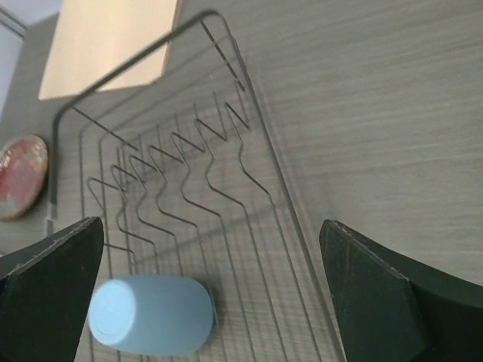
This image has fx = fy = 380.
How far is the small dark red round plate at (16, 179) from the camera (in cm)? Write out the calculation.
Real size ≈ 15.5 cm
Edge pixels: (4, 220), (30, 135)
Size in the image = sqrt((30 - 4)^2 + (220 - 135)^2) = 89 px
Distance from the camera = focal length * real size / size in the image = 380 * 15.5 / 89 = 66.2 cm
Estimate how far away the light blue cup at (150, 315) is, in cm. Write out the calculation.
Real size ≈ 6.5 cm
Edge pixels: (149, 354), (152, 275)
Size in the image = sqrt((152 - 149)^2 + (354 - 275)^2) = 79 px
Distance from the camera = focal length * real size / size in the image = 380 * 6.5 / 79 = 31.3 cm
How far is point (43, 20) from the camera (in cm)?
81.8
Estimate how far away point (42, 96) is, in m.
0.72
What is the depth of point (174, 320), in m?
0.33
